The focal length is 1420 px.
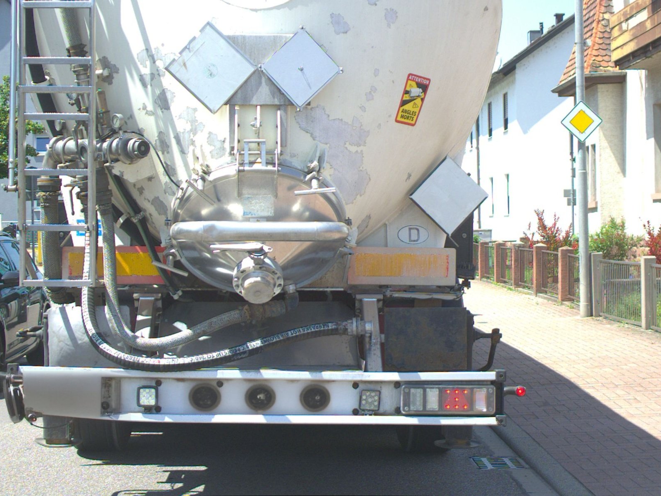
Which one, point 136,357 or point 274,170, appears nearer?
point 274,170

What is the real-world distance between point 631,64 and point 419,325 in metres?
21.7

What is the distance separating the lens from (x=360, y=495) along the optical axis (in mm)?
7029

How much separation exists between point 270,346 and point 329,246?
98cm

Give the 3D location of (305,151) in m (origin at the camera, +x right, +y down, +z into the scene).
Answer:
(-0.12, -0.44, 6.52)

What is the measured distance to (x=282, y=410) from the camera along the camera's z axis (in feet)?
21.6

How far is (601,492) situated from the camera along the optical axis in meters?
8.01

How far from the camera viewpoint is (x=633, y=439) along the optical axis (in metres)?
9.67

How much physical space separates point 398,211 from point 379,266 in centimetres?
30

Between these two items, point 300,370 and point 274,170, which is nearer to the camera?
point 274,170

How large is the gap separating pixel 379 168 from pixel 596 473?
2.85 m

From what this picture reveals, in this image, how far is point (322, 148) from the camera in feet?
21.6

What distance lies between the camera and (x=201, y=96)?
256 inches

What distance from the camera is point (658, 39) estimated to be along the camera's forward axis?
81.9ft

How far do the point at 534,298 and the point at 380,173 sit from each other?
17.3 m

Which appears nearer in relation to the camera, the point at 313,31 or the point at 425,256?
the point at 313,31

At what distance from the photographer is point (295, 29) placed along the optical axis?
6495 mm

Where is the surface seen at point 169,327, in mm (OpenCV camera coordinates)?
(-816, 399, 7162)

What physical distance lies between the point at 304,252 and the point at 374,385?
2.26 ft

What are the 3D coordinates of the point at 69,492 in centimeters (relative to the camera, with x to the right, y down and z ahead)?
(-140, 130, 755)

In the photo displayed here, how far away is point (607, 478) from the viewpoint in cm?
848
